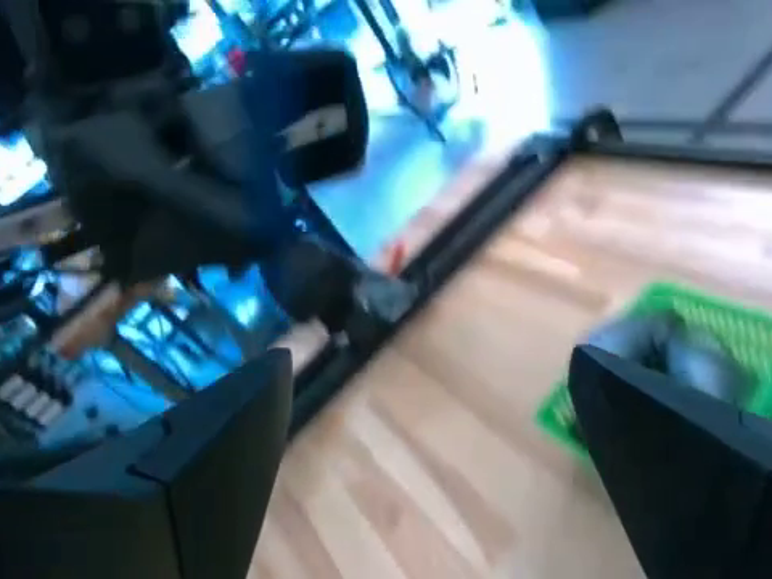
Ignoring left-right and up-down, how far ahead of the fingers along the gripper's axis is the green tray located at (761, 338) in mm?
220 mm
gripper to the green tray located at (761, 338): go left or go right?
right
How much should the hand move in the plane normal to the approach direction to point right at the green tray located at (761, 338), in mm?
237 mm right, then 98 mm down
